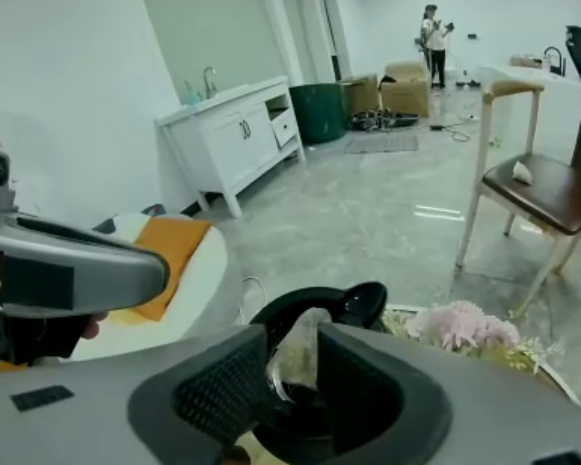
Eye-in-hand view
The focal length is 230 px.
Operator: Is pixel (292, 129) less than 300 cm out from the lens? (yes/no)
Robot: yes
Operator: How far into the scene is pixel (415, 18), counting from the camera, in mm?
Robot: roughly 2901 mm
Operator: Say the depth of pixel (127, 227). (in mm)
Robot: roughly 1162 mm
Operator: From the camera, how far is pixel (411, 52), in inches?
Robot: roughly 133.5 in
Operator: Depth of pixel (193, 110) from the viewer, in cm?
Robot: roughly 113.7 cm
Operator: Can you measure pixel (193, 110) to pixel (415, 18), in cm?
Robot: roughly 475.9 cm
